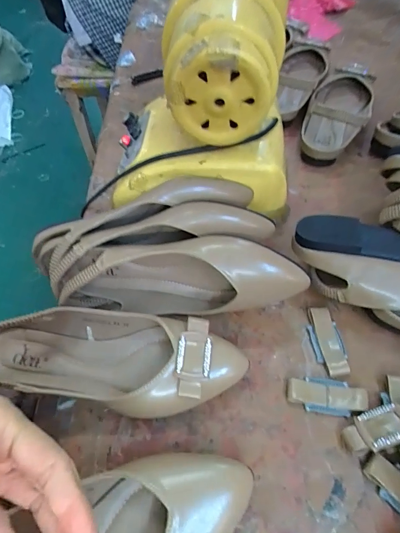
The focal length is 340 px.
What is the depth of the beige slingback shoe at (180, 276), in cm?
32.3
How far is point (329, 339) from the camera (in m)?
0.316
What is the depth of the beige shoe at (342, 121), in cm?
47.3
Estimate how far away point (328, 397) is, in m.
0.288
